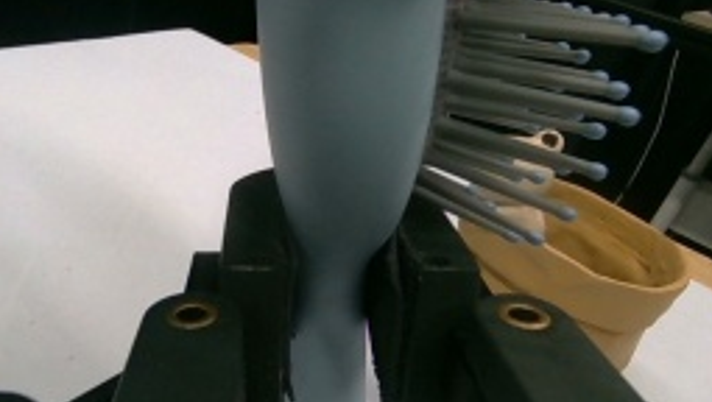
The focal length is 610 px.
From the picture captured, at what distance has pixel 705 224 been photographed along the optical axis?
1.579m

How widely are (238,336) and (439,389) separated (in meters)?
0.029

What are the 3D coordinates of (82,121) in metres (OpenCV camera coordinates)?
(-0.169, -0.049, 0.356)

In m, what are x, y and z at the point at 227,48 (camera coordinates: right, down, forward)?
(-0.118, -0.139, 0.545)

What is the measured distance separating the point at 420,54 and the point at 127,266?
0.711 feet

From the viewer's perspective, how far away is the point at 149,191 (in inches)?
12.22

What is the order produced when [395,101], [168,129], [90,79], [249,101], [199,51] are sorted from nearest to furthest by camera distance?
1. [395,101]
2. [168,129]
3. [90,79]
4. [249,101]
5. [199,51]

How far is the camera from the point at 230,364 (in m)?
0.061

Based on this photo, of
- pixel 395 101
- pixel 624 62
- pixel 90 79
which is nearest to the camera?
pixel 395 101

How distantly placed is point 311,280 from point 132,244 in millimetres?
204

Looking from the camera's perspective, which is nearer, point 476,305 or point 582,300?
point 476,305

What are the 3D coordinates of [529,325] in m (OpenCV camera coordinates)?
(0.019, 0.014, 0.072)

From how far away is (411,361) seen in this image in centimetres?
7.8

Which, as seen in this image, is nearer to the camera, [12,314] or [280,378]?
[280,378]

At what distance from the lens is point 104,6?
4.000 ft

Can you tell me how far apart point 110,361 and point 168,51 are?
13.87 inches

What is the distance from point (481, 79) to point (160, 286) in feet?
0.633

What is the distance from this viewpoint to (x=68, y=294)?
231 mm

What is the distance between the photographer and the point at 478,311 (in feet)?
0.246

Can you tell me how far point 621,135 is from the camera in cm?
160.8

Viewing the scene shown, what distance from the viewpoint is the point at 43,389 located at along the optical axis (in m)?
0.191

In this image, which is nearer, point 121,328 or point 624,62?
point 121,328

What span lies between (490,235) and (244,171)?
0.182m
